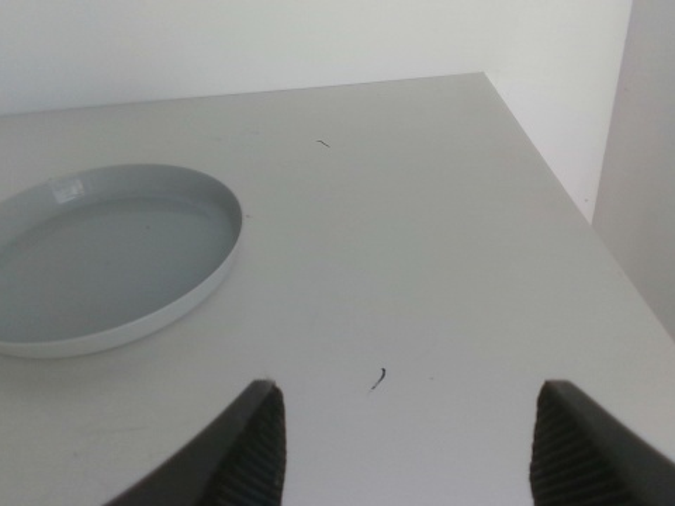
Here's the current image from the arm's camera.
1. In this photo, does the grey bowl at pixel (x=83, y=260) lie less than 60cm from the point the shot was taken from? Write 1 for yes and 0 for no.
1
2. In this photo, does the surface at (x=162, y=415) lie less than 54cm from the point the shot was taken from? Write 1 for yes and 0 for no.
1
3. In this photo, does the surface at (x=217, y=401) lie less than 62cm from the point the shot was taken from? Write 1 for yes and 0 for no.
1
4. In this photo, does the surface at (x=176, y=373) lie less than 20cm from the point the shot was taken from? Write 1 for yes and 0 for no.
0
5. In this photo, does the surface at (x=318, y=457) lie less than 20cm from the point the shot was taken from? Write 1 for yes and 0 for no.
0
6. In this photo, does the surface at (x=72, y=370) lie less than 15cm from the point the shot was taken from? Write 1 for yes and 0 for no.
0
